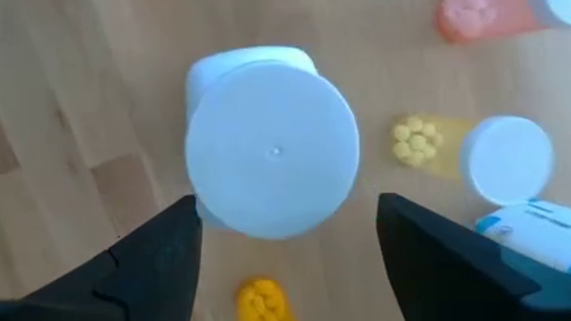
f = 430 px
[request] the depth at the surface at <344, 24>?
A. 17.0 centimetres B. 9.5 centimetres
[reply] A
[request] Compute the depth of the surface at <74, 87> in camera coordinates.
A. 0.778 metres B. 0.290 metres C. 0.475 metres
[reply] B
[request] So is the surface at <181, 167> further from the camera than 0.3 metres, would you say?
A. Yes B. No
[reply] B
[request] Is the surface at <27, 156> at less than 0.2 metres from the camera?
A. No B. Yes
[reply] A
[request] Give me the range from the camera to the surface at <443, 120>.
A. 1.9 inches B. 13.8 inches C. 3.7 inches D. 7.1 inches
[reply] D
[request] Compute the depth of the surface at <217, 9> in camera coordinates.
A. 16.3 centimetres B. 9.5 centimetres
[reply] A
